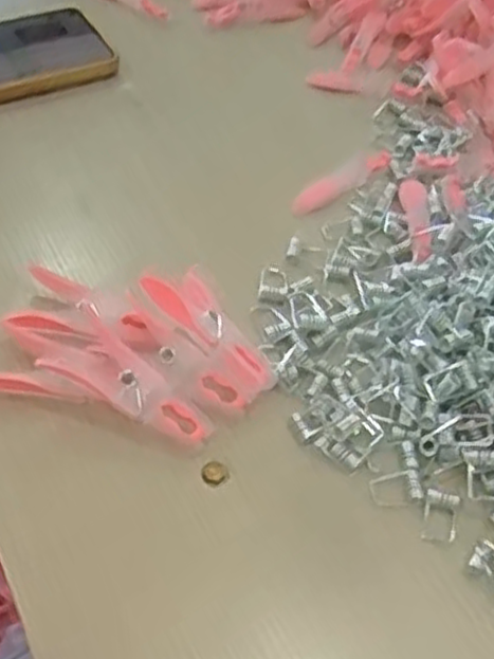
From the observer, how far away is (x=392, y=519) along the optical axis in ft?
1.089

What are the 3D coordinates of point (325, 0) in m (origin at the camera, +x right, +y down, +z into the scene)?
(0.057, -0.242, 0.579)

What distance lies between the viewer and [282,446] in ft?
1.140

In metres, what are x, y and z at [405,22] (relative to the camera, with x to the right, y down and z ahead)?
(0.112, -0.218, 0.560)

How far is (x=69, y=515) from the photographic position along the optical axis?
1.025ft

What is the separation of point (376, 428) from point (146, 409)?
0.103 meters

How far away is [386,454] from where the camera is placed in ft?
1.139

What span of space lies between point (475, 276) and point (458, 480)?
4.06 inches

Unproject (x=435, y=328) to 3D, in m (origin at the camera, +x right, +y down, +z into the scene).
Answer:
(0.088, 0.000, 0.369)

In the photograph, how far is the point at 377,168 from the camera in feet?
1.545

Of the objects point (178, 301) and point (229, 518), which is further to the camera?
point (178, 301)

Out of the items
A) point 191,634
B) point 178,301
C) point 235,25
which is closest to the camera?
point 191,634

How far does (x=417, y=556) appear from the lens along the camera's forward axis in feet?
1.063

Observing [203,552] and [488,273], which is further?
[488,273]

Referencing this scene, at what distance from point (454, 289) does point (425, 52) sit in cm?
24.6

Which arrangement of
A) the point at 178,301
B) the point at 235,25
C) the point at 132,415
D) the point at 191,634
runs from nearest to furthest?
the point at 191,634 → the point at 132,415 → the point at 178,301 → the point at 235,25

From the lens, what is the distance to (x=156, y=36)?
0.537 meters

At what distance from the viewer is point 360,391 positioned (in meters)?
0.363

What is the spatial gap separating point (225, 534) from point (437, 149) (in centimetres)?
28.1

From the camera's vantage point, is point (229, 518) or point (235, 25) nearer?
point (229, 518)

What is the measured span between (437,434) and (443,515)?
1.40 inches

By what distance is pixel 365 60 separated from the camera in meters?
0.545

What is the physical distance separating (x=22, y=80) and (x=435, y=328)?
11.42 inches
